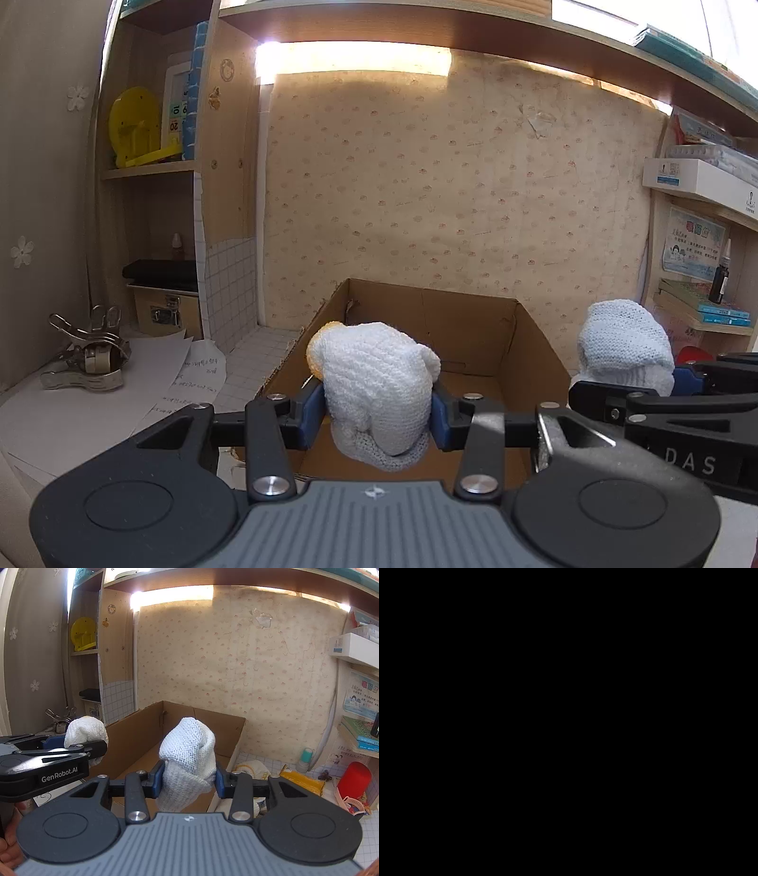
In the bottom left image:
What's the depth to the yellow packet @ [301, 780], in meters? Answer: I'd estimate 0.313 m.
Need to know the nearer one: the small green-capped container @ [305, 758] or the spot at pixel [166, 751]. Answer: The spot at pixel [166, 751] is closer.
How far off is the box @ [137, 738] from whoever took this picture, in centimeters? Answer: Around 40.9 cm.
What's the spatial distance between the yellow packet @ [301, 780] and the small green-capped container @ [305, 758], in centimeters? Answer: They're about 10.2 cm apart.
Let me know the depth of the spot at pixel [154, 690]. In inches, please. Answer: Roughly 21.4 in.
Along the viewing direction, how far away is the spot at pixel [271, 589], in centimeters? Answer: Around 29.1 cm.
